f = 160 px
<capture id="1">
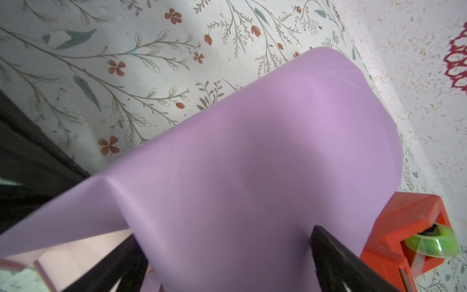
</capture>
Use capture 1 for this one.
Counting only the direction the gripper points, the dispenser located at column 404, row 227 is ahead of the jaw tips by 6.7 cm.
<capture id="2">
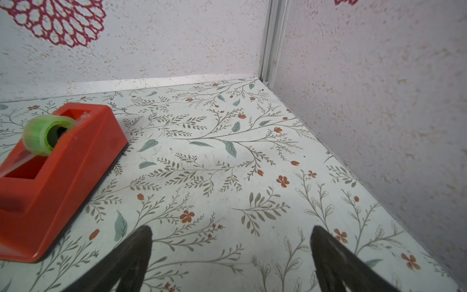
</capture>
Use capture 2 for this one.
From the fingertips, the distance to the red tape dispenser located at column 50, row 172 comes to 18.3 cm.
